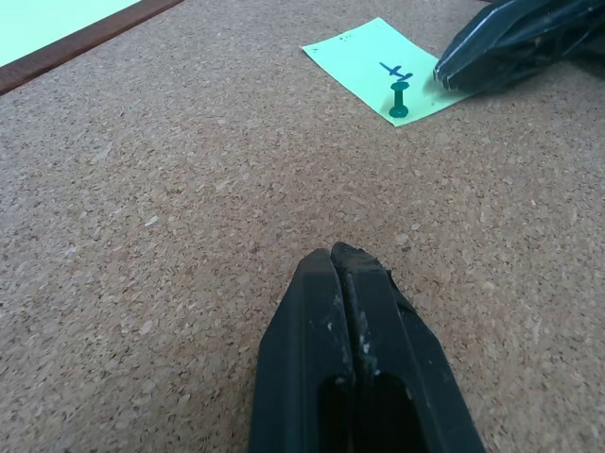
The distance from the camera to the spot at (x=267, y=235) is 11.3 centimetres.
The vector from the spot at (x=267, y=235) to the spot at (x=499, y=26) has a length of 11.9 centimetres.
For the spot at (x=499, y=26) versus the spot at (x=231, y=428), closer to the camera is the spot at (x=231, y=428).
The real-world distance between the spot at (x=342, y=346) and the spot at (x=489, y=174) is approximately 9.8 centimetres.
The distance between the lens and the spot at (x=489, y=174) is 12.9 centimetres.
